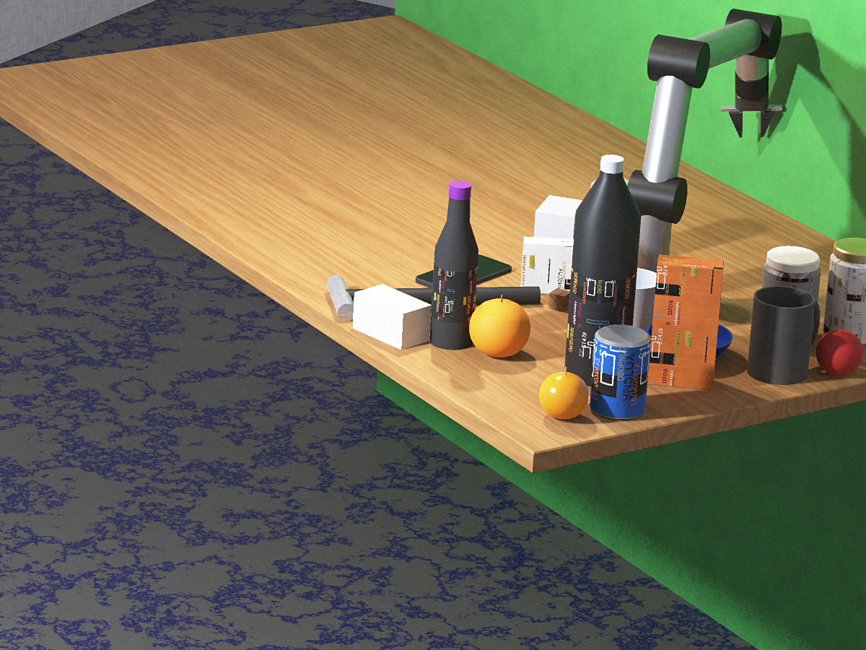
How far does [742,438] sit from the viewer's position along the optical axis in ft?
18.565

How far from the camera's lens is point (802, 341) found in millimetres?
4819

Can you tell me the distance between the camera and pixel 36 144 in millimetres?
7808

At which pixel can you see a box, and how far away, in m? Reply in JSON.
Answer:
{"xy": [547, 263], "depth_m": 5.087}

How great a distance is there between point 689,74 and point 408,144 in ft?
2.629

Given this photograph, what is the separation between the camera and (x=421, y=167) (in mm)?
5583

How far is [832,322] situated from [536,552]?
1.172 meters

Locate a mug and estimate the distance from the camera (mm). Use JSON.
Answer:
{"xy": [782, 334], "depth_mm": 4805}

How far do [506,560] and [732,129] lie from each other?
2.916ft

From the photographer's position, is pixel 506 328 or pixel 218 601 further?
pixel 218 601

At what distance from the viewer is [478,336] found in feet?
15.887

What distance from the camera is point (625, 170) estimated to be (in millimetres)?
5623

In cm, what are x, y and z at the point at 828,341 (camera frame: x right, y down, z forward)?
(53.9, 2.2, 485.1)

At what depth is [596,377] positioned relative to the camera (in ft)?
15.364

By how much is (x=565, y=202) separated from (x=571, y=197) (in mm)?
279

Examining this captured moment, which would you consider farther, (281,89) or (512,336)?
(281,89)

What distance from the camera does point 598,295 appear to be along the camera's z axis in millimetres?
4744

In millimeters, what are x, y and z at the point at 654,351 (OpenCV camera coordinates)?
(298, 36, 4791)
